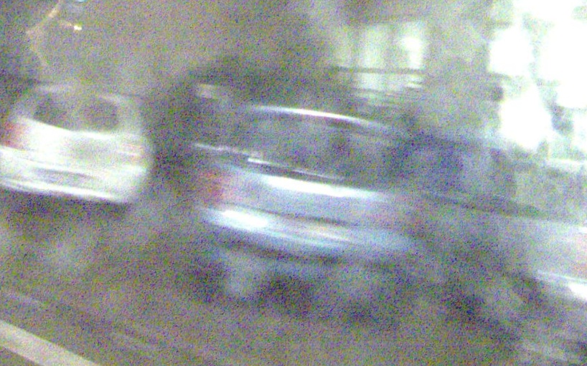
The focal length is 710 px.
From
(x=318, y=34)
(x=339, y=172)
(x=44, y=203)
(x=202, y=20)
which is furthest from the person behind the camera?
(x=318, y=34)

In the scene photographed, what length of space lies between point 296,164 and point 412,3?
13891 mm

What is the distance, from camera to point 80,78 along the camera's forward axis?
20.4 meters

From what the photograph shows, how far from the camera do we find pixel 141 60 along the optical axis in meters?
21.1

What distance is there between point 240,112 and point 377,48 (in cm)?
878

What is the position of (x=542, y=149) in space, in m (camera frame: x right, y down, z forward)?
(3.89, -0.50, 10.80)

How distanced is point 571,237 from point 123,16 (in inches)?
716

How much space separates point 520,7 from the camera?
16.9 m

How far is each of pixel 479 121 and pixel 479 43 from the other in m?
1.97

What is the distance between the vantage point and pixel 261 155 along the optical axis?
5.24 m

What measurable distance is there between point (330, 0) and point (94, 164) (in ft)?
48.7

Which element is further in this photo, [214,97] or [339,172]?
[214,97]

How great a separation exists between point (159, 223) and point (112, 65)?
12.8 m

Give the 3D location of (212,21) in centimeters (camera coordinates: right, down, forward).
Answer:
(-252, -484, 2199)

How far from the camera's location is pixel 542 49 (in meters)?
16.3

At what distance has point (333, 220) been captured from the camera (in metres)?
5.24

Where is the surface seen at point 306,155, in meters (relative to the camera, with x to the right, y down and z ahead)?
(0.10, -0.20, 5.24)

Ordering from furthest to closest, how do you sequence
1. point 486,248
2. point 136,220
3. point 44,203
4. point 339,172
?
point 136,220 → point 44,203 → point 486,248 → point 339,172

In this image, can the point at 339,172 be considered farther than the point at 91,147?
No

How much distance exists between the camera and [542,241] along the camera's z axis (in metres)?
4.91

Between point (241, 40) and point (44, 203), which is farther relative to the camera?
point (241, 40)

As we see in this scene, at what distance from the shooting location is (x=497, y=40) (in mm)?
18048

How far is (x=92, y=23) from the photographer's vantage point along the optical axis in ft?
66.8
